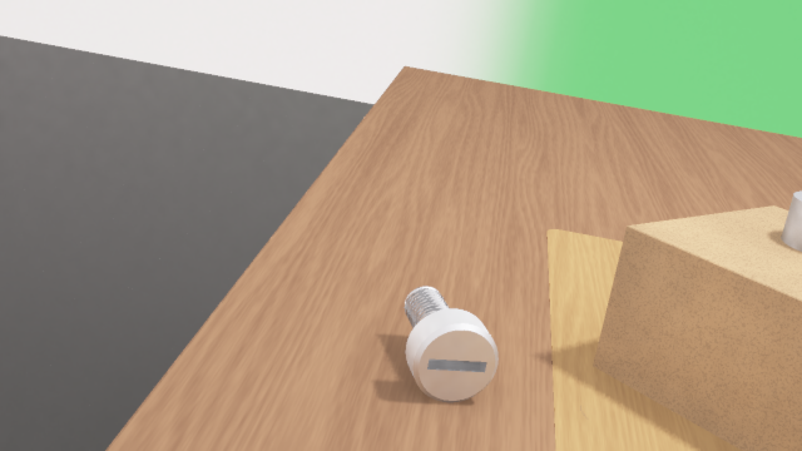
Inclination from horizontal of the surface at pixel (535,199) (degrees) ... 0 deg
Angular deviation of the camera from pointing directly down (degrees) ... 72 deg
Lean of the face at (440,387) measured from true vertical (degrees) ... 0 deg
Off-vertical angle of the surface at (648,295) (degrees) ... 0 deg
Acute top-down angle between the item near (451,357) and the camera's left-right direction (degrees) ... 78 deg
